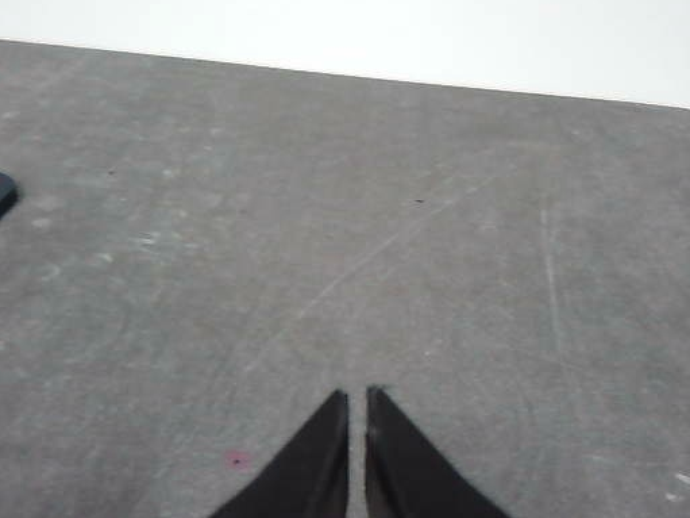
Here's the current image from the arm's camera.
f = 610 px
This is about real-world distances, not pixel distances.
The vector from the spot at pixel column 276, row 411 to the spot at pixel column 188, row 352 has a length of 57 millimetres.
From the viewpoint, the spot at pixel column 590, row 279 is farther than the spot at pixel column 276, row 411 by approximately 116 millimetres.
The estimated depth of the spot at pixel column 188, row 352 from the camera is 301 millimetres.
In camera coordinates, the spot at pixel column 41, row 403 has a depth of 266 millimetres.
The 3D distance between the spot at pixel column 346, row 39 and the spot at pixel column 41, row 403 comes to 522 millimetres.
